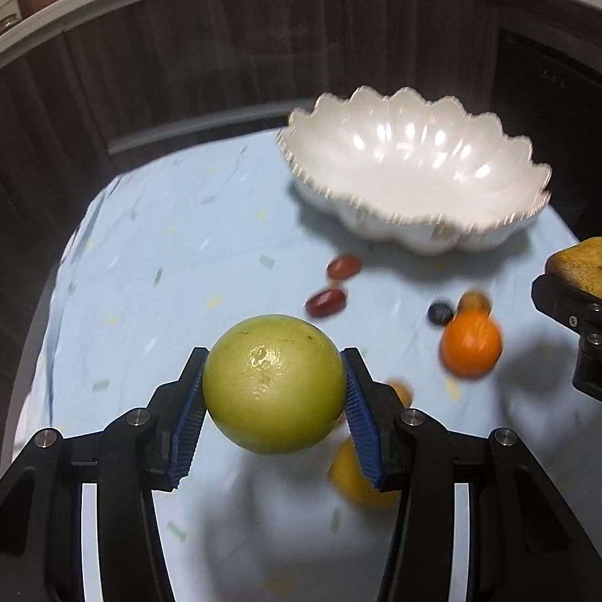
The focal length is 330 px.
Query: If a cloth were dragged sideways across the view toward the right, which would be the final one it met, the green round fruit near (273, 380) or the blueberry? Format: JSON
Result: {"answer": "the blueberry"}
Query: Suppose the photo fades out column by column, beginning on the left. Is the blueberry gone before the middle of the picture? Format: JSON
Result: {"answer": "no"}
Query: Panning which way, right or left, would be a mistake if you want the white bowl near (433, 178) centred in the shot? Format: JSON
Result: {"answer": "left"}
